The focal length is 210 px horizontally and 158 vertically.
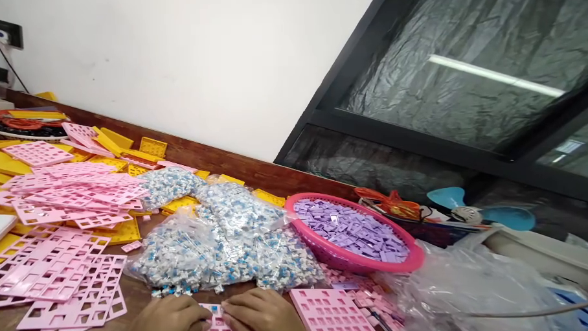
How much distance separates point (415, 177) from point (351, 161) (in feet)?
0.972

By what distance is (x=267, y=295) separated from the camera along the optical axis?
0.319 meters

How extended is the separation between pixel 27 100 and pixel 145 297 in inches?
40.10

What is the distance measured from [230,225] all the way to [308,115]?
551 mm

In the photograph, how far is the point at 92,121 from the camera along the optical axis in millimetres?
625

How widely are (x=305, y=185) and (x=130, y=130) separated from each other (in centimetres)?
74.0

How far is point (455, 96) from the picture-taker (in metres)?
0.925

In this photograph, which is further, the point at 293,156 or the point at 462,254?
the point at 293,156

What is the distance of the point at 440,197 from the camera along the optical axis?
988mm

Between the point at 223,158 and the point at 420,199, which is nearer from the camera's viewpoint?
the point at 223,158

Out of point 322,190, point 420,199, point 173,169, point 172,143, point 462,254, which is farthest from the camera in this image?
point 420,199

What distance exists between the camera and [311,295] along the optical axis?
43.6 cm

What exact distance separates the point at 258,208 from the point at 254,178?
307 millimetres

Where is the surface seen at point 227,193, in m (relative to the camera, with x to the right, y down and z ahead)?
(-0.178, 0.102, 0.540)

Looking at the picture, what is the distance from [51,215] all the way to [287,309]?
44.7 centimetres

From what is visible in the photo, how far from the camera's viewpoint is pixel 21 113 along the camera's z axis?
0.422 metres

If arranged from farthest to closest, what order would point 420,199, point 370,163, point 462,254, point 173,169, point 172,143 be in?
point 420,199
point 370,163
point 172,143
point 173,169
point 462,254

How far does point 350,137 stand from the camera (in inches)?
38.79

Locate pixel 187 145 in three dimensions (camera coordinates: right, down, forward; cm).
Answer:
(-40.5, -10.9, 72.8)

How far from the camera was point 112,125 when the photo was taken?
2.103ft

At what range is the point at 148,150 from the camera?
0.706m

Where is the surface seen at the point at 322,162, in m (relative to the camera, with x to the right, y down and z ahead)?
(0.118, -0.013, 1.040)
